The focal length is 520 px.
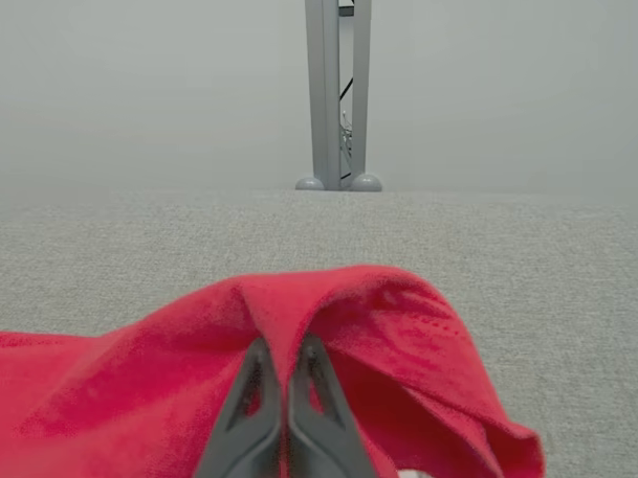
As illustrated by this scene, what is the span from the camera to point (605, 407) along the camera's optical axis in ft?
0.667

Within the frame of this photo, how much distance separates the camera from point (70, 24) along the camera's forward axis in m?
0.613

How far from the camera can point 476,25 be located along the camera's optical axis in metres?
0.587

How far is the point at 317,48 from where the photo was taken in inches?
24.02

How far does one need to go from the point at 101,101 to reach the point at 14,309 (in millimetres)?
465

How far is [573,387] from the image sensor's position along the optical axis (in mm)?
212

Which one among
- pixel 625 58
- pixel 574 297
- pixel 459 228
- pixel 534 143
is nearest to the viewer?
pixel 574 297

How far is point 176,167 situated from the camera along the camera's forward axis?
27.54 inches

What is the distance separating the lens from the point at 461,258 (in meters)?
0.297

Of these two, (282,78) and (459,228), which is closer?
(459,228)

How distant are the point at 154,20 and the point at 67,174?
0.832ft

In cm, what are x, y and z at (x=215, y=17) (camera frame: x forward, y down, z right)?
(59.7, -24.3, -11.7)

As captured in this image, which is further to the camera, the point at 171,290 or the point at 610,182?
the point at 610,182

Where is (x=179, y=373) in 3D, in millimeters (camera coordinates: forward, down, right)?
(129, 35, -36)

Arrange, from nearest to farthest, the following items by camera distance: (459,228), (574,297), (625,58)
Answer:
(574,297)
(459,228)
(625,58)

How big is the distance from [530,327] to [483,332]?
0.023m

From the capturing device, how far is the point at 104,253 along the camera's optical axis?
307 millimetres

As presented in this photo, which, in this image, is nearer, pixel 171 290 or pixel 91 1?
pixel 171 290

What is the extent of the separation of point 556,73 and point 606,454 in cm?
50.9

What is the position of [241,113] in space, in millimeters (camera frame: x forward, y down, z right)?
(653, -152, -97)

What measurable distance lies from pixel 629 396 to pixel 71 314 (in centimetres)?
25.6

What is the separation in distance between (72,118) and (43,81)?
0.054 m

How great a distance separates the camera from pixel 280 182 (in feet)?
2.287
